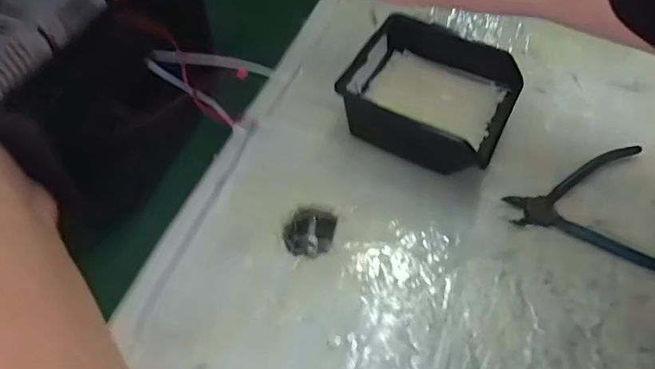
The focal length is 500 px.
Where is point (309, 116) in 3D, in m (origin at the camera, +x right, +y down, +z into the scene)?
(-0.017, -0.063, 0.459)

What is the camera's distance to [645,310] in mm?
357

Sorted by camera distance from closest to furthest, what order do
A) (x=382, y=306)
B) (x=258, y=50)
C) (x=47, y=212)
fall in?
(x=47, y=212)
(x=382, y=306)
(x=258, y=50)

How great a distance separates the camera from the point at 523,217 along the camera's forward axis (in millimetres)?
392

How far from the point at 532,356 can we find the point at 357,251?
13.9 centimetres

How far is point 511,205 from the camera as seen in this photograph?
1.302ft

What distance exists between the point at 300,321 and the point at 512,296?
0.502 ft

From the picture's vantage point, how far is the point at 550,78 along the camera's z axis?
49.5 cm

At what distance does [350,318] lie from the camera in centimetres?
35.1

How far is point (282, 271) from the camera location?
1.212ft

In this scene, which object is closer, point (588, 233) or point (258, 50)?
point (588, 233)

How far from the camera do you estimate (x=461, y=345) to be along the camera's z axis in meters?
0.342

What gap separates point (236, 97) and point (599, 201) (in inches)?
12.75

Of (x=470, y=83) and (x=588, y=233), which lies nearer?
(x=588, y=233)

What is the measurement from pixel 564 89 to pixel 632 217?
0.491 feet

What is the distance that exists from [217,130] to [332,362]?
0.713ft

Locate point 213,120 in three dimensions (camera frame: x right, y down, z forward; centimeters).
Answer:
(-10.0, -5.6, 44.1)

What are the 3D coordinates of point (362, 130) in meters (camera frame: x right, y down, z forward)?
(0.030, -0.047, 0.425)

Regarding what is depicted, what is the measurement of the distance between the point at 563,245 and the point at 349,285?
16.9 cm

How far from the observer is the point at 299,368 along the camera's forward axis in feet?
1.093

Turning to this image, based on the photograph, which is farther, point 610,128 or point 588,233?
point 610,128

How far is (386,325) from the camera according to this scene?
34.7 cm

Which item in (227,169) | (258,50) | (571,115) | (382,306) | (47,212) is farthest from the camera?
(258,50)
